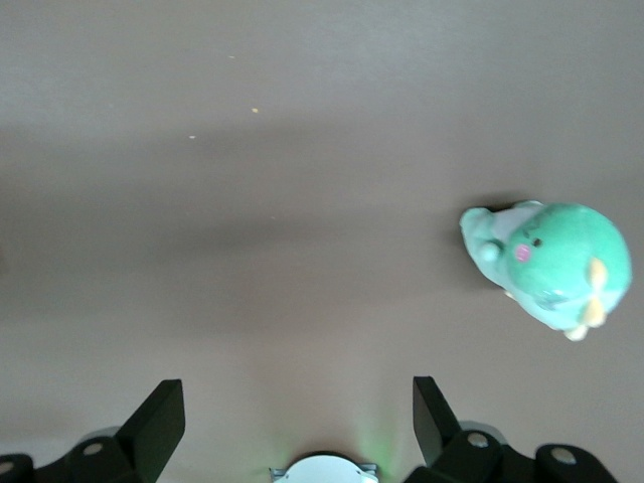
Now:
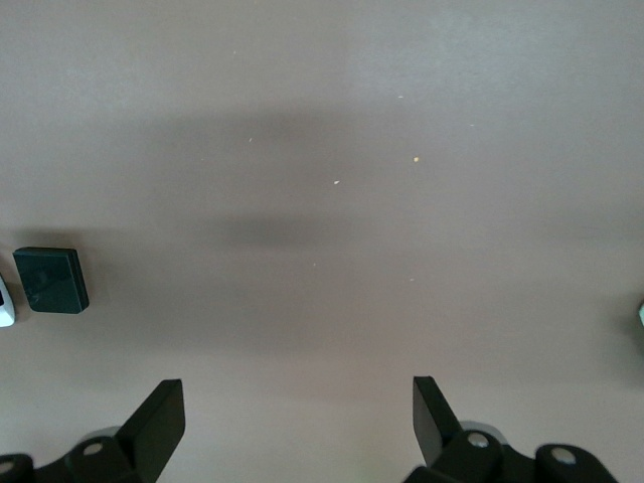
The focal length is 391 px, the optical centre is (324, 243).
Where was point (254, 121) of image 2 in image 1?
[112, 88]
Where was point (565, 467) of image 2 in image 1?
on the gripper
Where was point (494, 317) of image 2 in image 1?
[348, 243]
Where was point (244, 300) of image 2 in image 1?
[133, 253]
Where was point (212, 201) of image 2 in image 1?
[89, 165]
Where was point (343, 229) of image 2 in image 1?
[207, 179]
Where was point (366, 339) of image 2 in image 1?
[246, 276]
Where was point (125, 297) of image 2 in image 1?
[24, 263]
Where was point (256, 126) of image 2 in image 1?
[114, 92]
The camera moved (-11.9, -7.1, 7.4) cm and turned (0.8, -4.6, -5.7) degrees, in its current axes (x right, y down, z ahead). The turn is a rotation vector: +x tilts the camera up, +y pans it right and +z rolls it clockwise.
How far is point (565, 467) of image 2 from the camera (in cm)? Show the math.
Same point in image 1: it moves with the camera, so can't triangulate
Depth by eye ≈ 9.1 cm
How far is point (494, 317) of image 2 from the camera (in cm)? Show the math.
Same point in image 1: (348, 243)
Lens distortion: small
Corrected for the turn = (348, 243) rotated by (-0.8, 4.6, 5.7) degrees = (379, 252)
Parallax in x = 379 - 494 = -115 px
Pixels from centre = 379 - 324 = 55 px
Depth = (focal length * move right - pixels from centre * move ahead) / parallax = (391 * (-11.9) - 55 * 7.4) / (-115) = (-4652.9 - 407) / (-115) = -5059.9 / (-115) = 44.0 cm
